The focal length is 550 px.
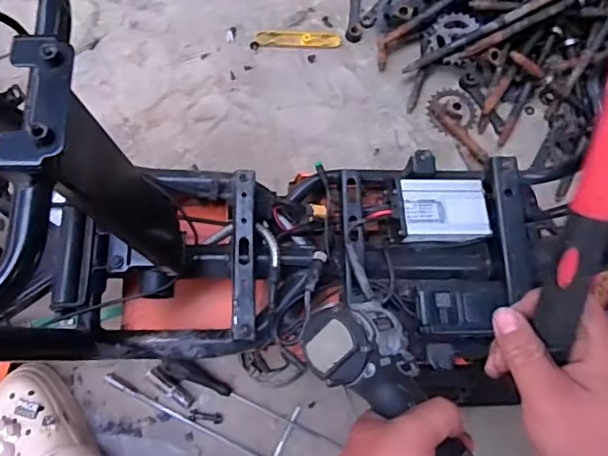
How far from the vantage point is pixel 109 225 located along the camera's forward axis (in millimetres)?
399

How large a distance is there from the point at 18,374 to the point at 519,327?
68.4 centimetres

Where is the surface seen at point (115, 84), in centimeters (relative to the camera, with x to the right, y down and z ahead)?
(-34.2, -26.1, 95.8)

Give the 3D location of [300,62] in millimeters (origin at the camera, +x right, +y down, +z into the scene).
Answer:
(-9, -297, 981)

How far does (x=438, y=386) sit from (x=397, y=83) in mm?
519

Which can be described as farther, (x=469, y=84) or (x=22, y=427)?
(x=469, y=84)

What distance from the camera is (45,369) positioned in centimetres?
77.9

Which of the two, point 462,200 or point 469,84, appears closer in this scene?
point 462,200

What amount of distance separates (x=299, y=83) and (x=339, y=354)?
0.670 metres

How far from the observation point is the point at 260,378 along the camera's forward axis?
839 mm

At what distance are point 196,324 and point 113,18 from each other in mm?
629

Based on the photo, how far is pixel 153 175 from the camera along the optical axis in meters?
0.619

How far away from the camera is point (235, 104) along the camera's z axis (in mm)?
956

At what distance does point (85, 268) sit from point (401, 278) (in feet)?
1.152

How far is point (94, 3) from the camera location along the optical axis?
0.987m

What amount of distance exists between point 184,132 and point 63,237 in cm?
38.5

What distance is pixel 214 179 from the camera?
623mm

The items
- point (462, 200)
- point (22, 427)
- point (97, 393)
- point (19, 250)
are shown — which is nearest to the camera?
point (19, 250)

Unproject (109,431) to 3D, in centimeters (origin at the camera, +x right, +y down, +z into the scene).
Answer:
(-29.2, 30.4, 79.4)

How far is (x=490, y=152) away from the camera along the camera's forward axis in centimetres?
97.5

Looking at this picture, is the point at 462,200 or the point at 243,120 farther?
the point at 243,120

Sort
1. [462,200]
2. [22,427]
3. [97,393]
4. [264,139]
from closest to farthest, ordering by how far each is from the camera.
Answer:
1. [462,200]
2. [22,427]
3. [97,393]
4. [264,139]

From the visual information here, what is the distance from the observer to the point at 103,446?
2.566 ft
